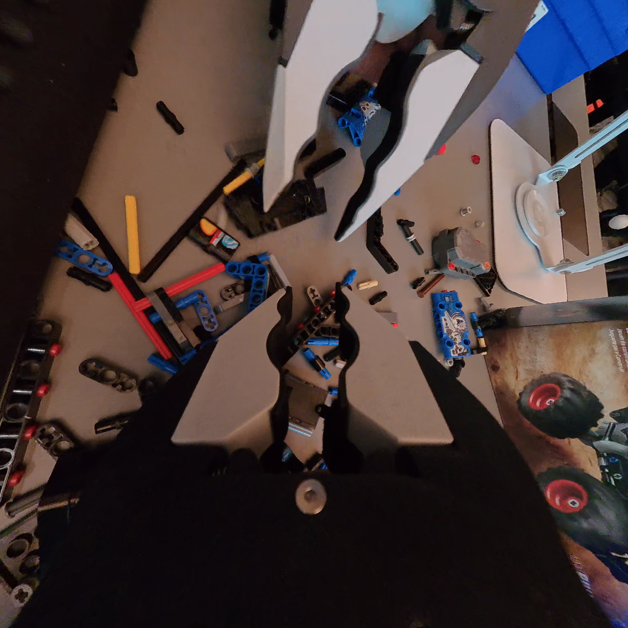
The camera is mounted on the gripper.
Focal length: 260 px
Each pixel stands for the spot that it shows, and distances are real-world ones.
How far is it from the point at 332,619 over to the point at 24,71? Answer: 19.0 cm
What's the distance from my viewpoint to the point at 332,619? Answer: 3.7 cm
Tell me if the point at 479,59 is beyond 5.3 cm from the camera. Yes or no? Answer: yes
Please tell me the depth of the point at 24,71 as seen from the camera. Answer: 10.2 cm
